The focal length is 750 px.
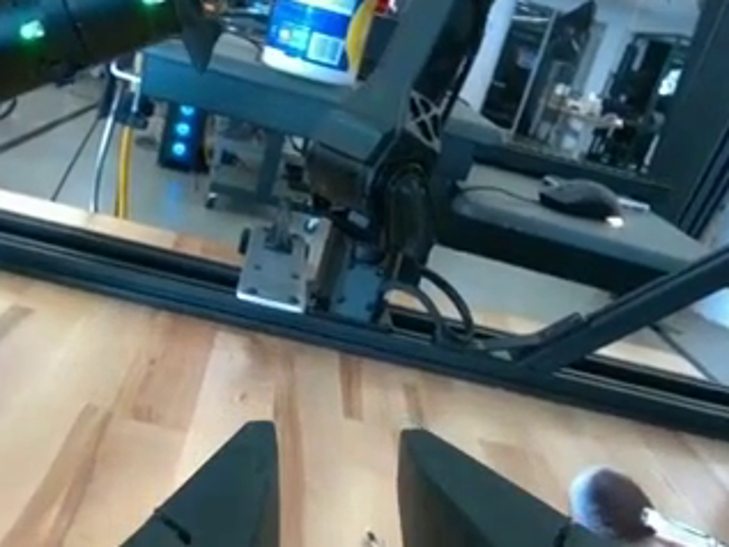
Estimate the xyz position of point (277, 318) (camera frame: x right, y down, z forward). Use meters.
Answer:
(-0.063, 0.032, 0.526)

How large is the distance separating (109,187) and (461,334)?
638mm

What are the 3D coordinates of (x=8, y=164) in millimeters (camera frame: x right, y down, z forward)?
(-1561, -480, 3137)

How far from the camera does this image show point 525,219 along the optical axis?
0.863 m

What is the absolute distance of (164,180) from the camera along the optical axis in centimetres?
350.9

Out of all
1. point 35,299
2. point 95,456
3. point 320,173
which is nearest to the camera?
point 95,456

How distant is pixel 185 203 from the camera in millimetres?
3317

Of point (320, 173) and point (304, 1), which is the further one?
point (304, 1)

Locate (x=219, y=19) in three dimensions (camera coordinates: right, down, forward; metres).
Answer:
(-0.074, -0.128, 0.379)

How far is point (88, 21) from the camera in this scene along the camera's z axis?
13.21 inches

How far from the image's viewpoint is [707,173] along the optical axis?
12.583 ft

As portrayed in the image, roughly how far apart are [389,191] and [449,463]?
0.409m

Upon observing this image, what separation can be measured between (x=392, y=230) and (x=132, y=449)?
235mm

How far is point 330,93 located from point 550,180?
0.389m

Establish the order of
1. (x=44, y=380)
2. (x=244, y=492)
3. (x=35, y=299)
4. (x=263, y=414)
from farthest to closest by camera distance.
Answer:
(x=35, y=299) → (x=263, y=414) → (x=44, y=380) → (x=244, y=492)

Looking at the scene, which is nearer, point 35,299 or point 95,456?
point 95,456

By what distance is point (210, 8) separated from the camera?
379 mm

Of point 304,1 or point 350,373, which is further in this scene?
point 304,1

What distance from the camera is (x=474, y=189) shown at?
3.023ft

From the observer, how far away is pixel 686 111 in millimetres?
3817

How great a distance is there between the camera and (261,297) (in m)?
0.526

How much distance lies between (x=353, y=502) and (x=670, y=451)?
10.79 inches

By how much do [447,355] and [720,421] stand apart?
0.216 metres
